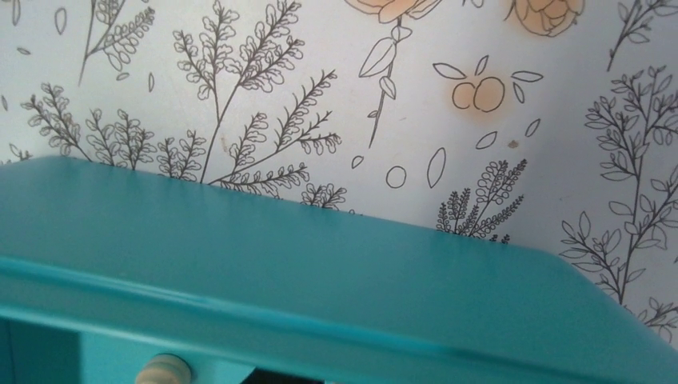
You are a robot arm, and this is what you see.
<question>The spot at pixel (327, 166) is how far from the camera in cm? Answer in a sentence.</question>
<answer>The camera is separated from the spot at pixel (327, 166) by 9.7 cm.</answer>
<question>I'm wondering how far the spot at pixel (476, 251) is from the spot at pixel (568, 210). (Unit: cm) Answer in a sentence.</question>
<answer>In the real scene, the spot at pixel (568, 210) and the spot at pixel (476, 251) are separated by 3.1 cm, point to point.</answer>
<question>camera to the spot at pixel (568, 210) distance pls
(Unit: cm) Answer in a sentence.</question>
<answer>The camera sees the spot at pixel (568, 210) at a depth of 9.6 cm.</answer>
